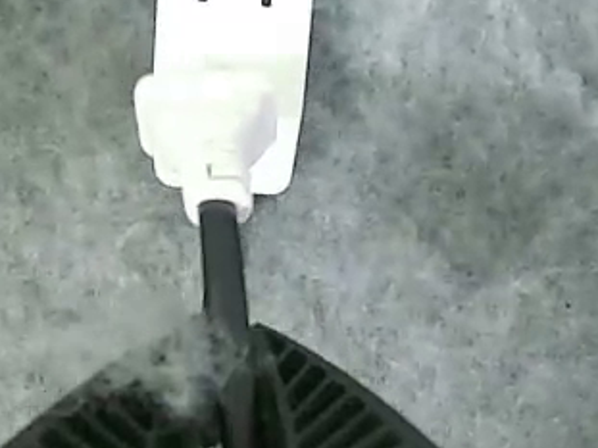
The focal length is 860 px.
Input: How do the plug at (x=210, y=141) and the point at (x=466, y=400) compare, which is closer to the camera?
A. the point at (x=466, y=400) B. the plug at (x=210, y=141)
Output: B.
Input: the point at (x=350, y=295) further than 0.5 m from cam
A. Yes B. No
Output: B.
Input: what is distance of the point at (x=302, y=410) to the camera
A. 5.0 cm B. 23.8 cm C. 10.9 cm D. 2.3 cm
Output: C.
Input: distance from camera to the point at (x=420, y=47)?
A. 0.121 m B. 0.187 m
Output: B.
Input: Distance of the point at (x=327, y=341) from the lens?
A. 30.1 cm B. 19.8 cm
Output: B.
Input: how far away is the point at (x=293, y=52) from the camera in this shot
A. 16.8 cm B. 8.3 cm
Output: A.
